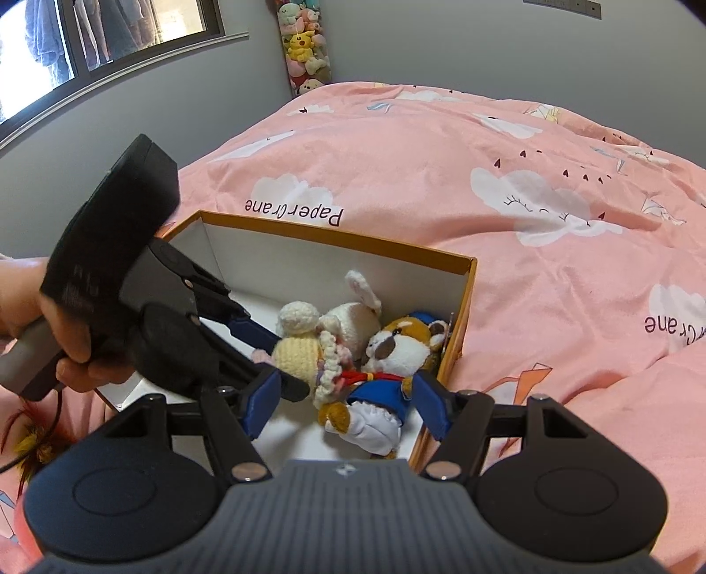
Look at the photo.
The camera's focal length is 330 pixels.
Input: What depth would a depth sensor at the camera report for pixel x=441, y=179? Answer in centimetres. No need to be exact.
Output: 41 cm
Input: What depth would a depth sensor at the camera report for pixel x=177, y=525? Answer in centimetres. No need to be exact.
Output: 4 cm
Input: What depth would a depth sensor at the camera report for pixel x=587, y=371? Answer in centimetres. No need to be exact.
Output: 23 cm
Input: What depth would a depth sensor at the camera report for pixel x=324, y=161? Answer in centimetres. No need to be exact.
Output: 46 cm
